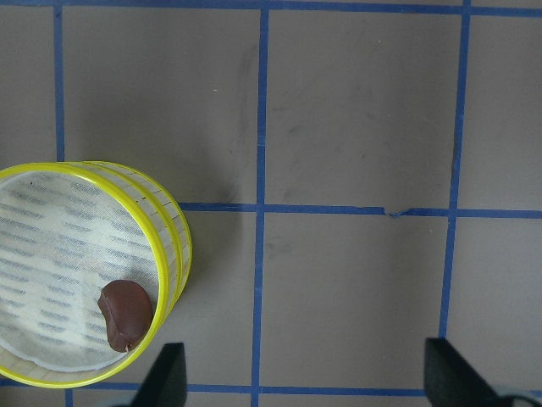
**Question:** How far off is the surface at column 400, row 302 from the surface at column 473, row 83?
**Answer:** 28.2 cm

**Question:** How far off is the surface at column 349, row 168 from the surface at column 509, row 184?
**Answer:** 19.9 cm

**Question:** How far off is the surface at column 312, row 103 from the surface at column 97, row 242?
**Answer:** 28.7 cm

